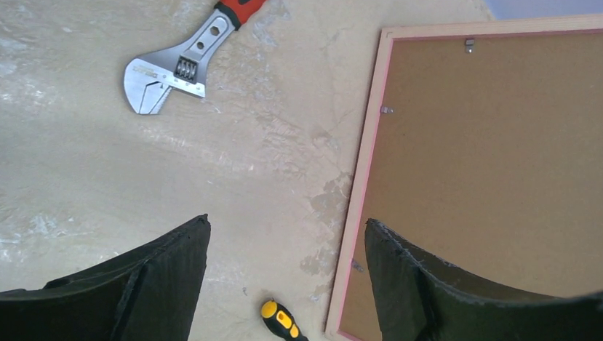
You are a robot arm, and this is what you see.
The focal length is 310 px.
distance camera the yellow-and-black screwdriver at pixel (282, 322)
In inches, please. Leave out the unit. 14.4
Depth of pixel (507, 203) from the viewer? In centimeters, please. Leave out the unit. 32.7
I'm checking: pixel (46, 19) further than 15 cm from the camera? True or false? True
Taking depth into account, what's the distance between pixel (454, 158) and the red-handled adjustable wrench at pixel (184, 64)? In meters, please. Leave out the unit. 0.309
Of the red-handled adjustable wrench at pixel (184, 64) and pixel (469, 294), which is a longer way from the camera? red-handled adjustable wrench at pixel (184, 64)
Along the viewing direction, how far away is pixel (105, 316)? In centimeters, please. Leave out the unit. 6.8
